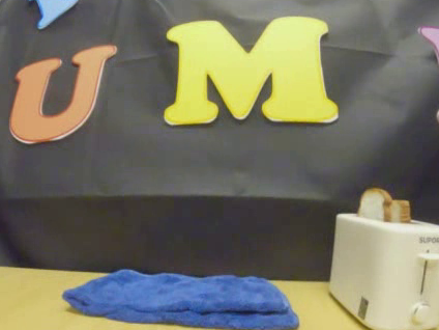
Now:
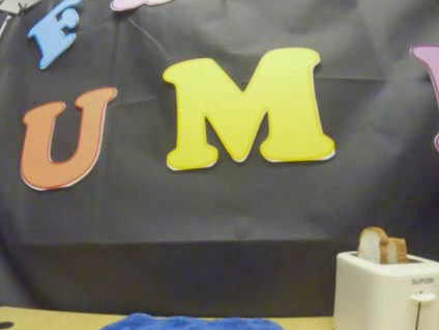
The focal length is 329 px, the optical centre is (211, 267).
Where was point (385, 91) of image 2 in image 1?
[391, 65]
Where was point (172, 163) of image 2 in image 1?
[169, 117]
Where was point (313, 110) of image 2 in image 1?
[318, 75]
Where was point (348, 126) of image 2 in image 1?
[352, 93]
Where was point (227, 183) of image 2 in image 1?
[225, 139]
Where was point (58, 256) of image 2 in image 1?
[43, 212]
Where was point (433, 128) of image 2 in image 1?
[436, 102]
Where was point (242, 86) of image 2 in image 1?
[248, 48]
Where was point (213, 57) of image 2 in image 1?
[220, 20]
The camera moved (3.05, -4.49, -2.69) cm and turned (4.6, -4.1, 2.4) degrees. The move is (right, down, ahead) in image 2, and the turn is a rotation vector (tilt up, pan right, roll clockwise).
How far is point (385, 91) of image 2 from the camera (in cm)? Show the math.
Same point in image 1: (391, 65)
Lens distortion: too large to triangulate
Estimated depth: about 51.8 cm
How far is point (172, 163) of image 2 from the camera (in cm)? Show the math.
Same point in image 1: (169, 117)
Lens distortion: too large to triangulate
Estimated depth: about 69.0 cm
